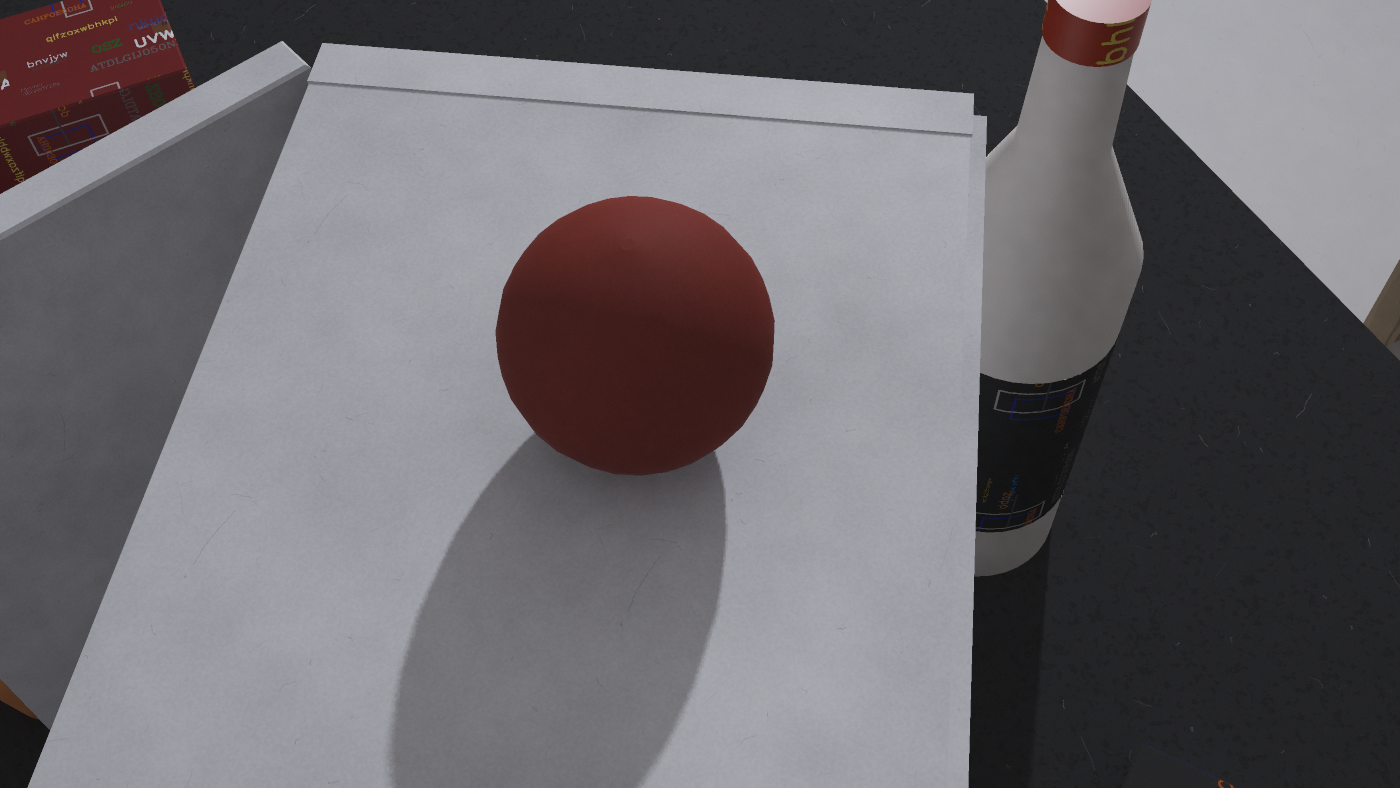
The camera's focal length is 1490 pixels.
Relative to the camera, the ball at pixel (635, 335) sits at a depth of 27.6 centimetres.
Straight-line distance, the ball at pixel (635, 335) to pixel (983, 555): 41.2 centimetres.
The bottle at pixel (1052, 273) is at a depth of 50.9 centimetres.
The camera's distance to pixel (20, 706) comes out to 61.9 centimetres.
